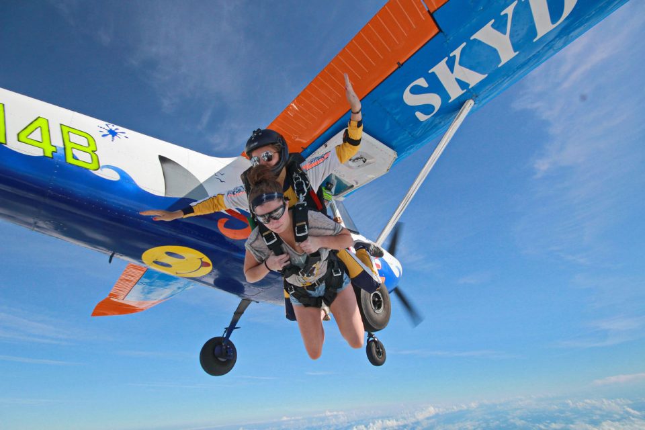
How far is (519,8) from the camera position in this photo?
417cm

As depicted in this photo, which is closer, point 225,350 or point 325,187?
point 325,187

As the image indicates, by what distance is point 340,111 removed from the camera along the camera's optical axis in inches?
197

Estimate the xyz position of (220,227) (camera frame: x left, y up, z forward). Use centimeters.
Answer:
(146, -18, 499)

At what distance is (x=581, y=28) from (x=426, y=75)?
6.58 ft

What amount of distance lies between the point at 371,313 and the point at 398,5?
399 centimetres

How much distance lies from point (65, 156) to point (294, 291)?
10.7ft

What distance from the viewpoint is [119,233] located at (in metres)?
4.55

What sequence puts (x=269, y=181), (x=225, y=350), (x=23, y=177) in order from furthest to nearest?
(x=225, y=350) → (x=23, y=177) → (x=269, y=181)

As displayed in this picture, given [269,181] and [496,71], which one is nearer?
[269,181]

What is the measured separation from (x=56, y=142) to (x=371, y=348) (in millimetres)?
5318

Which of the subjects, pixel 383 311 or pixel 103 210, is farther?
pixel 383 311

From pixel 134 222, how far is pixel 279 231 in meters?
2.87

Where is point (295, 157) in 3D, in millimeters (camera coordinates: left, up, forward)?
(227, 492, 2980)

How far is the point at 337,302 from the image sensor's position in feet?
10.6

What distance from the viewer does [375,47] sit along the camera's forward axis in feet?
14.5

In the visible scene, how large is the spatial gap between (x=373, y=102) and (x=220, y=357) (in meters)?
5.13

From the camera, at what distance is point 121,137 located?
471 cm

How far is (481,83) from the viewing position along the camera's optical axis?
486cm

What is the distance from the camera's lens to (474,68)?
15.4ft

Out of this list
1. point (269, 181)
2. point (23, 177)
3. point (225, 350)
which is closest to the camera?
point (269, 181)

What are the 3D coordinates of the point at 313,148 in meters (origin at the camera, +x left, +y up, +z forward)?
(0.15, 1.07, 5.61)

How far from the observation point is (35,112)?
414 cm
